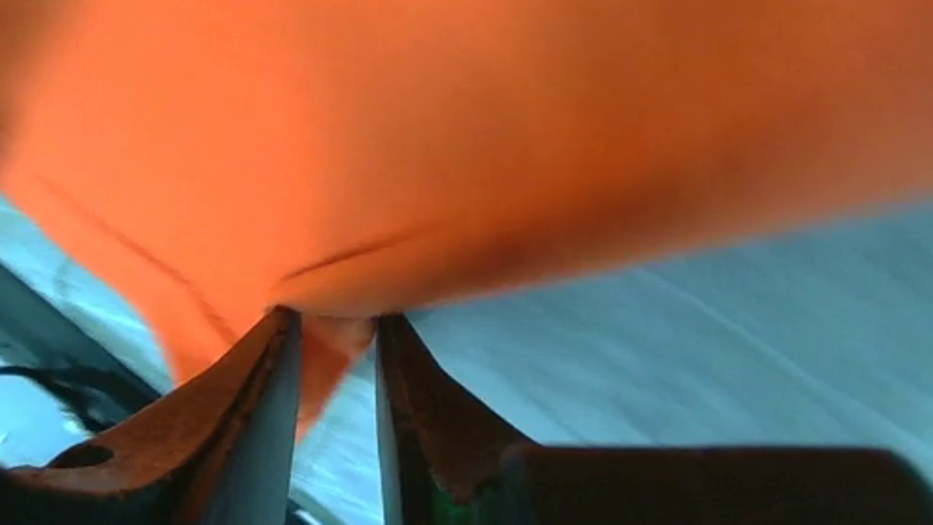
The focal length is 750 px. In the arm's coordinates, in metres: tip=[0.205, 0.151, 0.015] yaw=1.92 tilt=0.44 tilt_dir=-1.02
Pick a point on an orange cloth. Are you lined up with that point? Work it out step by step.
Orange cloth: at (350, 51)
Where the gripper would land: (336, 319)
Offset right in the picture ≈ 0.000 m
Offset up in the picture ≈ 0.063 m
Picture right, in the arm's axes = (cos(yaw), sin(yaw)) = (cos(1.92), sin(1.92)) = (-0.342, 0.940)
Picture up, in the arm's axes = (-sin(yaw), cos(yaw)) = (-0.940, -0.342)
Move = offset right × picture right + offset up × picture up = 0.000 × (-0.342, 0.940) + 0.063 × (-0.940, -0.342) = (-0.059, -0.022) m
Goal = tip + move = (0.205, 0.151) + (-0.059, -0.022) = (0.146, 0.129) m
Distance to move = √((-0.059)² + (-0.022)²) = 0.063 m
Lined up (within 0.02 m)? 0.063 ≥ 0.02, so no
